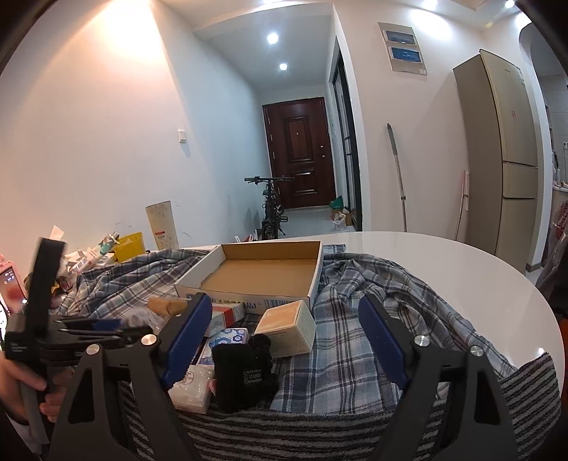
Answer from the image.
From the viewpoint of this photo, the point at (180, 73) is 116.4 centimetres away.
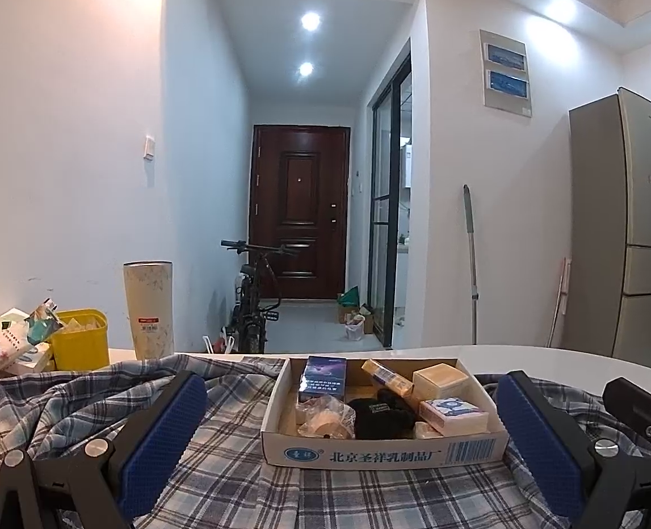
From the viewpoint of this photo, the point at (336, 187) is 426.3 centimetres away.
